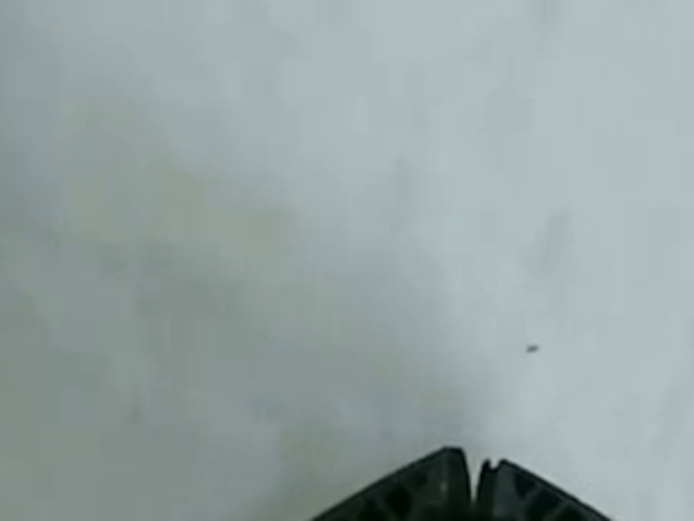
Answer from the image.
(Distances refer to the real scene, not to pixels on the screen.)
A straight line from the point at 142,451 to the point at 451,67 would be 6.7 cm long.
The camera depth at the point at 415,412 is 14.7 cm.
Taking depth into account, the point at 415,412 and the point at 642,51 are 6.2 cm apart.
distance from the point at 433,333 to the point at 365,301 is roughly 1.1 cm
